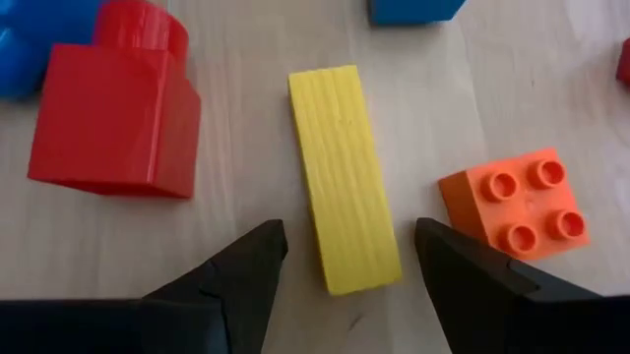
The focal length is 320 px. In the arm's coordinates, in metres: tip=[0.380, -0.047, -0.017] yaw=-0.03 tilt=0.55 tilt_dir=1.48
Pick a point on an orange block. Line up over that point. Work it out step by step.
Orange block: at (508, 197)
Where the gripper would land: (347, 232)
Offset right in the picture ≈ 0.038 m
Offset up in the picture ≈ 0.008 m
Picture right, in the arm's axes = (cos(yaw), sin(yaw)) = (cos(-0.03), sin(-0.03)) = (1.000, -0.030)
Picture up, in the arm's axes = (-sin(yaw), cos(yaw)) = (0.030, 1.000)
Move = offset right * picture right + offset up * picture up = 0.038 * (1.000, -0.030) + 0.008 * (0.030, 1.000) = (0.038, 0.007) m
Goal = tip + move = (0.380, -0.047) + (0.038, 0.007) = (0.418, -0.040) m
Distance to move = sqrt(0.038^2 + 0.007^2) = 0.039 m
Already lined up (within 0.02 m)? 0.039 >= 0.02, so no
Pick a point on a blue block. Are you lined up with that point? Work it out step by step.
Blue block: at (40, 23)
Where the gripper would land: (347, 232)
Offset right in the picture ≈ -0.095 m
Offset up in the picture ≈ 0.061 m
Picture right, in the arm's axes = (cos(yaw), sin(yaw)) = (cos(-0.03), sin(-0.03)) = (1.000, -0.030)
Picture up, in the arm's axes = (-sin(yaw), cos(yaw)) = (0.030, 1.000)
Move = offset right * picture right + offset up * picture up = -0.095 * (1.000, -0.030) + 0.061 * (0.030, 1.000) = (-0.093, 0.064) m
Goal = tip + move = (0.380, -0.047) + (-0.093, 0.064) = (0.287, 0.017) m
Distance to move = sqrt((-0.093)^2 + 0.064^2) = 0.113 m
Lined up (within 0.02 m)? 0.113 >= 0.02, so no
